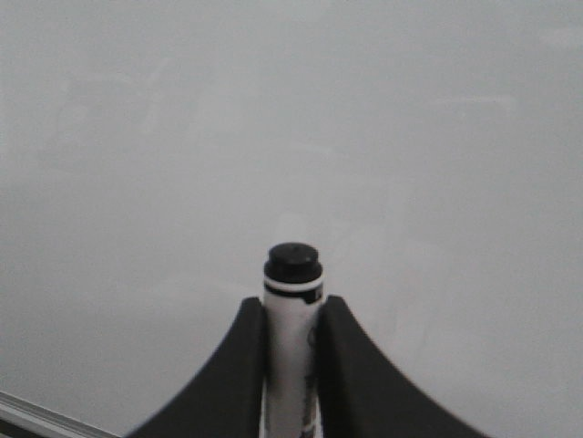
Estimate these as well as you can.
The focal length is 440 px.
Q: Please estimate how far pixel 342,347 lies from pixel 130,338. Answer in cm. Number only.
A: 23.1
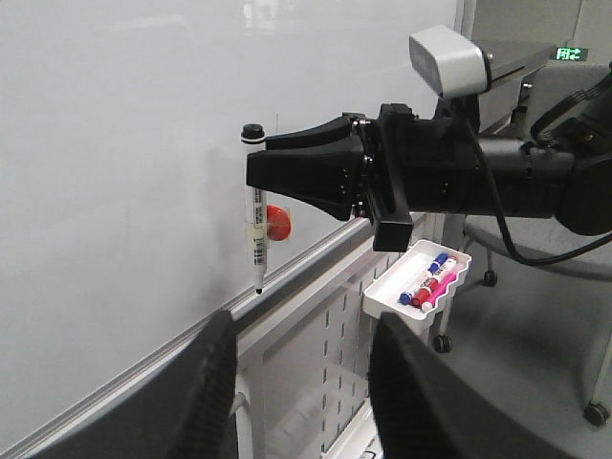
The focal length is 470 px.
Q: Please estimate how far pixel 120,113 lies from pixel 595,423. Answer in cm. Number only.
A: 150.2
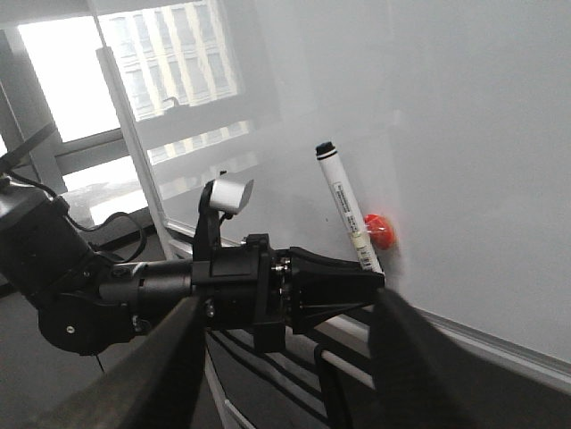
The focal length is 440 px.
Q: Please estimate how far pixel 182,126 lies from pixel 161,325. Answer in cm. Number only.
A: 51.2
